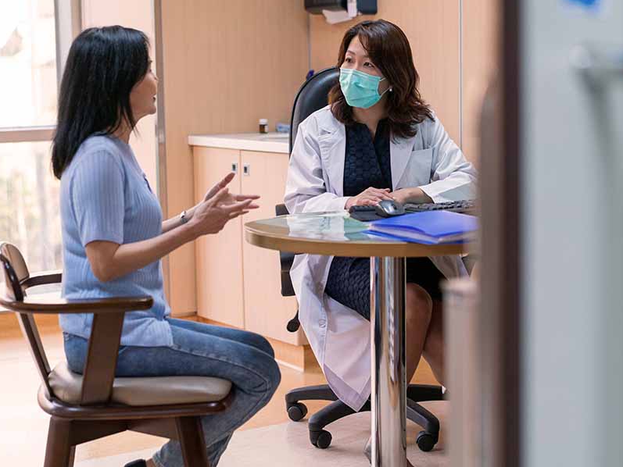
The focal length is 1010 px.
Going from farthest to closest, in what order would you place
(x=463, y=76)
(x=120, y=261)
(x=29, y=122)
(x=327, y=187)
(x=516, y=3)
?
(x=29, y=122)
(x=463, y=76)
(x=327, y=187)
(x=120, y=261)
(x=516, y=3)

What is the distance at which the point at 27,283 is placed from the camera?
218 centimetres

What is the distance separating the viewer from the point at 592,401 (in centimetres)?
54

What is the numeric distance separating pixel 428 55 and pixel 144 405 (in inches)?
90.6

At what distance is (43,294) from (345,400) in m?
2.35

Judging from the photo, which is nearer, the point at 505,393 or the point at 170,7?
the point at 505,393

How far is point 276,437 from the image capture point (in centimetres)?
311

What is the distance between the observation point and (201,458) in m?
2.05

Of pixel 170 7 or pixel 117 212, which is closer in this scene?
pixel 117 212

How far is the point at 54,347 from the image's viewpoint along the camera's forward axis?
424cm

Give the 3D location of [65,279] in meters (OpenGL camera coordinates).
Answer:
(-0.52, -0.10, -2.15)

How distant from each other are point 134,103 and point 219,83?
227 centimetres

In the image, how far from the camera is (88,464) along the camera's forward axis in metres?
2.90

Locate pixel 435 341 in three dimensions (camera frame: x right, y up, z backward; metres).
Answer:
(0.34, -0.29, -2.76)

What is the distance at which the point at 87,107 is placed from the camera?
2.16 meters

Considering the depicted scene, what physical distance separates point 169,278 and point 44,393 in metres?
2.35

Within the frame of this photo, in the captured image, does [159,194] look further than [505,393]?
Yes

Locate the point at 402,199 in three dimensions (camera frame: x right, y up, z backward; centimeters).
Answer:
(24, 9, -267)

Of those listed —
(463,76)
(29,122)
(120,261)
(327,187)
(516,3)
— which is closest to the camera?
(516,3)

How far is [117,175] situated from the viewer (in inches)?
81.0

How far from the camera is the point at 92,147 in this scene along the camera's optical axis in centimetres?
207

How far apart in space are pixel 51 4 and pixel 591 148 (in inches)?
176

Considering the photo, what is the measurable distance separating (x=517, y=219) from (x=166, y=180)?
154 inches
